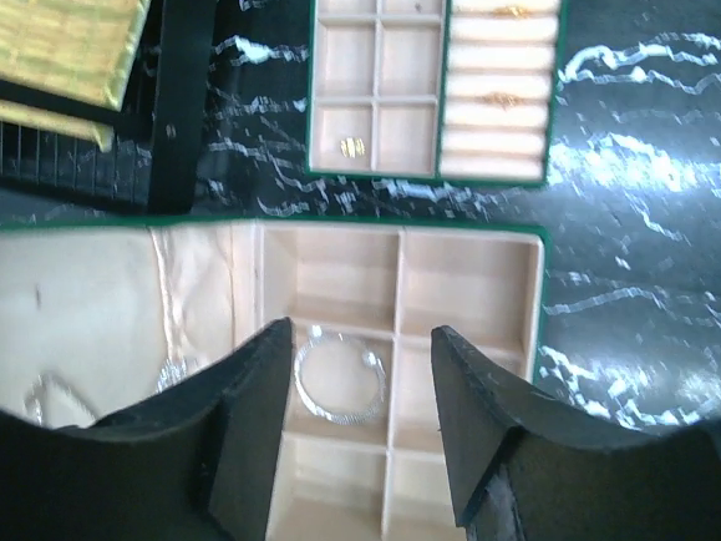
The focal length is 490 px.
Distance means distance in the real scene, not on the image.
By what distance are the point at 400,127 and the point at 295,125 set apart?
0.076m

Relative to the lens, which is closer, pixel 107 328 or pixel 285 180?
pixel 107 328

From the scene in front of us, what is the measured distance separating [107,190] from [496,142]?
0.996ft

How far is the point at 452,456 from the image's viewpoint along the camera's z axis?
0.351 feet

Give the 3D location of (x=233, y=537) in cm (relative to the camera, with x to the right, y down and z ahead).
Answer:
(-2.2, 4.7, 8.5)

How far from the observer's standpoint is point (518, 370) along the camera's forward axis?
29.5 centimetres

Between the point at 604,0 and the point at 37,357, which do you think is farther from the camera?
the point at 604,0

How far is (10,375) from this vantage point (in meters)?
0.211

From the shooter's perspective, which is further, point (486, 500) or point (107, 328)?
point (107, 328)

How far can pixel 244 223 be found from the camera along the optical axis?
30.2cm

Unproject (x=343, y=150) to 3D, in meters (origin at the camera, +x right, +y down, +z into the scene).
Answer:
(-0.012, -0.083, 0.336)

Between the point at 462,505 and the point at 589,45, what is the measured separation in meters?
0.295

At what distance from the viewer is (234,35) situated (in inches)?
13.69

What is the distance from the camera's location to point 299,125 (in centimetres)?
34.6

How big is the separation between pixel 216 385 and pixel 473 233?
7.93 inches

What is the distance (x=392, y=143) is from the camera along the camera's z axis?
1.074 feet

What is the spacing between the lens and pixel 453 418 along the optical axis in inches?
4.16
